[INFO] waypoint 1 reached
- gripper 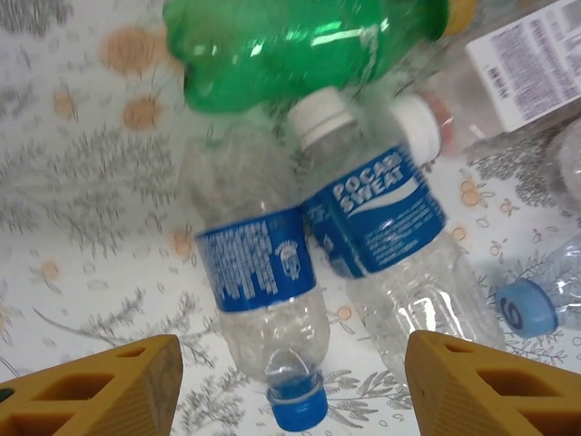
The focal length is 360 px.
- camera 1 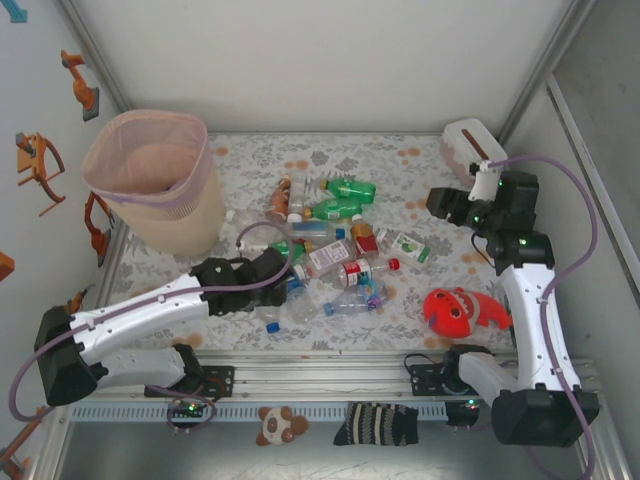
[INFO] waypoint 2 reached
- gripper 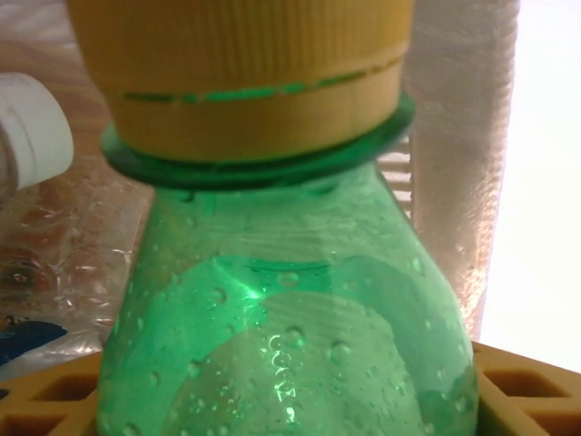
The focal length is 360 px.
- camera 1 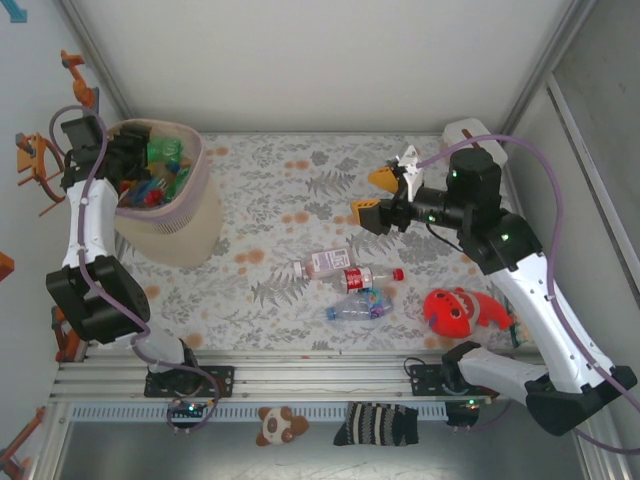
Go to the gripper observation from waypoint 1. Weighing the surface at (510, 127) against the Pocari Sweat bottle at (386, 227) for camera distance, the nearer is the Pocari Sweat bottle at (386, 227).
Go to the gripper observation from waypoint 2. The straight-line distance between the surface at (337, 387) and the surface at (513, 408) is 3.0 centimetres.
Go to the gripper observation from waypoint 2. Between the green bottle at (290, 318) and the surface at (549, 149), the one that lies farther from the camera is the surface at (549, 149).
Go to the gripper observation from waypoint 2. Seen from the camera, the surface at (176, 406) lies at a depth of 5.4 centimetres.
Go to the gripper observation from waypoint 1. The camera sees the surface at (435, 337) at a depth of 8.5 centimetres.
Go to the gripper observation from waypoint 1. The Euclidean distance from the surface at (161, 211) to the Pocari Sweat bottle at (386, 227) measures 13.2 centimetres.
